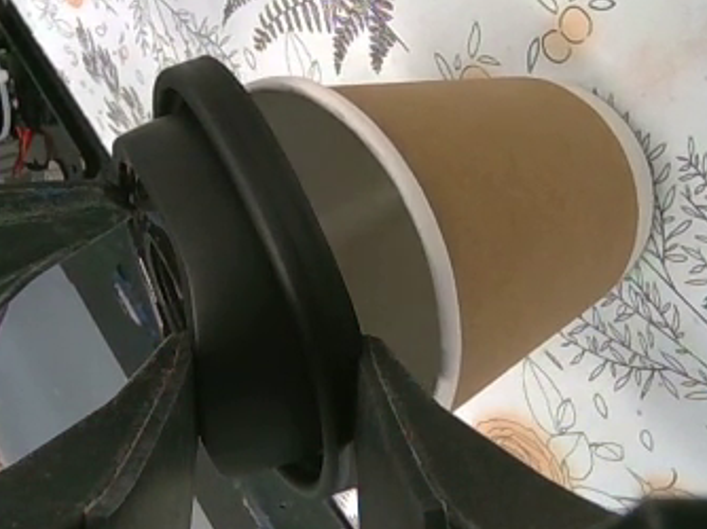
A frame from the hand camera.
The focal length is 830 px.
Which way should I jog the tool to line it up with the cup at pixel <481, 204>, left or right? Right.
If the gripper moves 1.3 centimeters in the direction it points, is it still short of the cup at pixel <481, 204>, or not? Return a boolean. True
